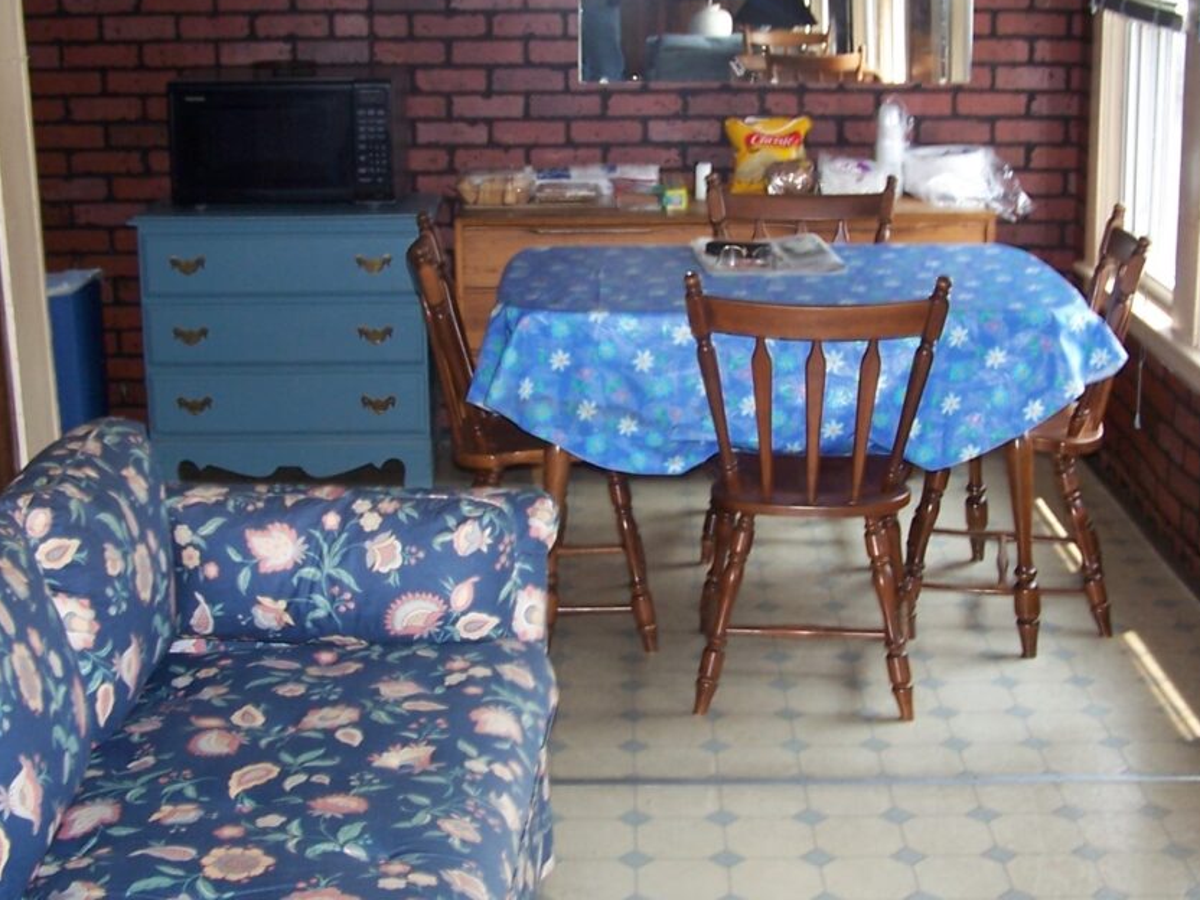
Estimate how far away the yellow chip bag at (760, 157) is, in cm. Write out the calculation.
Edges: (723, 128), (811, 128)
Physical size ≈ 24.1 cm
Apparent size = 811 − 723 = 88 px
Focal length ≈ 1880 px
Distance = focal length × physical size / apparent size = 1880 × 24.1 / 88 = 514.9 cm
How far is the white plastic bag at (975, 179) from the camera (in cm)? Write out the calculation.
Edges: (903, 174), (1031, 200)
Physical size ≈ 35.1 cm
Apparent size = √((1031 − 903)² + (200 − 174)²) = 131 px
Distance = focal length × physical size / apparent size = 1880 × 35.1 / 131 = 503.7 cm
